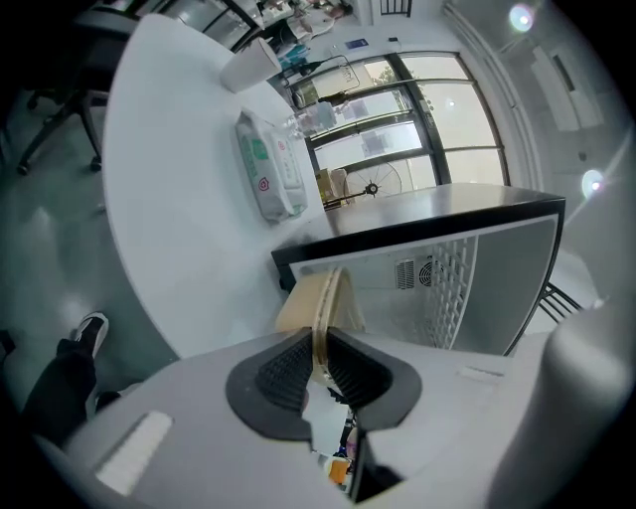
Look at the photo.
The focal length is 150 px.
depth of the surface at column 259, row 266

20.5cm

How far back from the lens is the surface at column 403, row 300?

41.9cm

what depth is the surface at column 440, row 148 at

202.6cm

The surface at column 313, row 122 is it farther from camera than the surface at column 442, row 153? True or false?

false

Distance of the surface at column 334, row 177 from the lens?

234.8cm

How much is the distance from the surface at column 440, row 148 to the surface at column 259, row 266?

365.7cm

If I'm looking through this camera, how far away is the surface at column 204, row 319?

11.9cm

